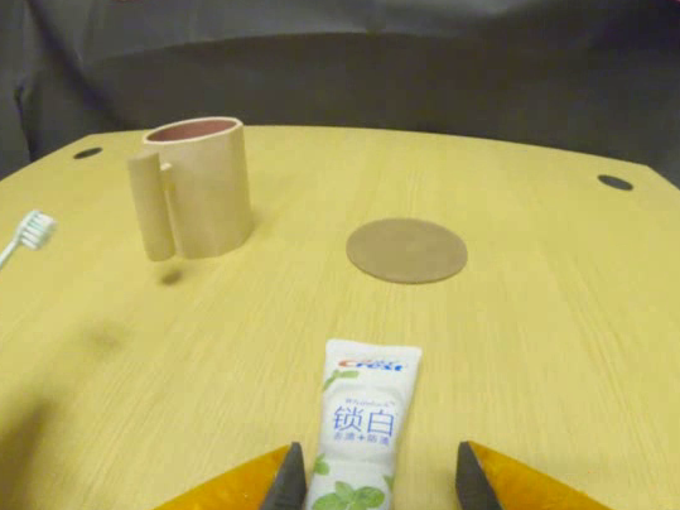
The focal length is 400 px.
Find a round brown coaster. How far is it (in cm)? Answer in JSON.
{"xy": [406, 251], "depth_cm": 31.6}
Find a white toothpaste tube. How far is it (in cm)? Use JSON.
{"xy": [353, 463], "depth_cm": 14.3}
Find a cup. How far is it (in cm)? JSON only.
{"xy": [194, 187], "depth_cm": 26.2}
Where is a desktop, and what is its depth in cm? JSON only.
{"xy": [651, 349], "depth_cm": 22.8}
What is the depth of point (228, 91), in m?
0.63
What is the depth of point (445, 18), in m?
0.51
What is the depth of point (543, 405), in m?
0.19
